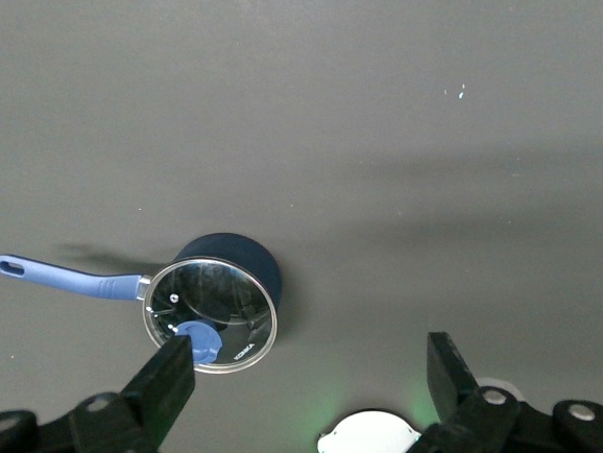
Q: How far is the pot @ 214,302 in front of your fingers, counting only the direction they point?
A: Still 339 mm.
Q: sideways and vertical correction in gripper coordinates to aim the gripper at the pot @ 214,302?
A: The alignment correction needed for the pot @ 214,302 in the gripper's frame is 146 mm to the left and 88 mm down.
